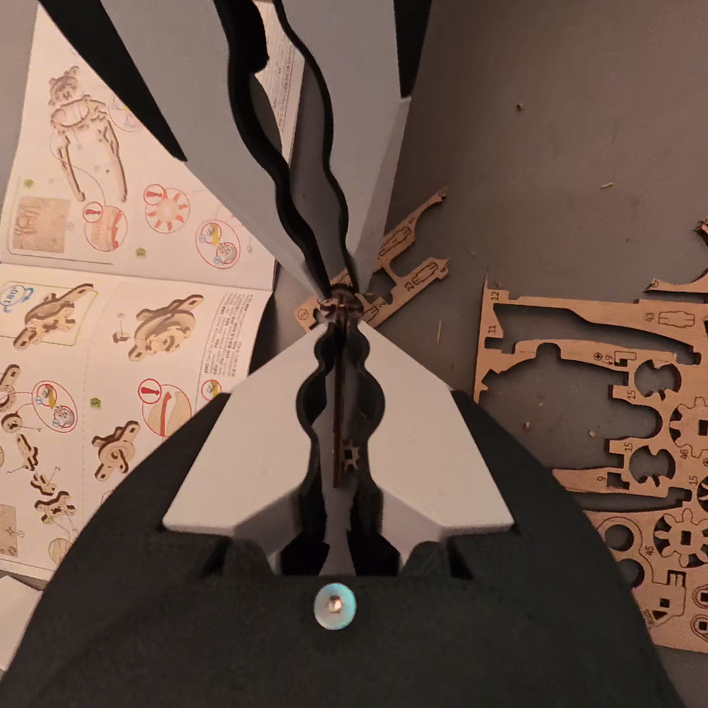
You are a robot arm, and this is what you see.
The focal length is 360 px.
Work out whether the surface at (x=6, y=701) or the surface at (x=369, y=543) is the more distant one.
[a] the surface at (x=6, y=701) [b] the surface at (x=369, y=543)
b
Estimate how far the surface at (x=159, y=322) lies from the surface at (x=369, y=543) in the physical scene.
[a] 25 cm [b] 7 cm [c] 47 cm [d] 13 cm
d
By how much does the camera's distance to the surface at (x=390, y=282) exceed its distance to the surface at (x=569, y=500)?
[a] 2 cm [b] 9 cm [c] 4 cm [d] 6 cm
b
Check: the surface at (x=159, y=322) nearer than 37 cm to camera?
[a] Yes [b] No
a
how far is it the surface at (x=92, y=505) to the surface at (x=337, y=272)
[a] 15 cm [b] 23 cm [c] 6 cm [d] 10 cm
a
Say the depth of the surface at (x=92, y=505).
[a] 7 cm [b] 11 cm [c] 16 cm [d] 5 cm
c
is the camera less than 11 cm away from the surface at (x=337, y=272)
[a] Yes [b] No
b
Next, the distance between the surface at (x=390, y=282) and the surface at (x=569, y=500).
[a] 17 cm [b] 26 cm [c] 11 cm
c
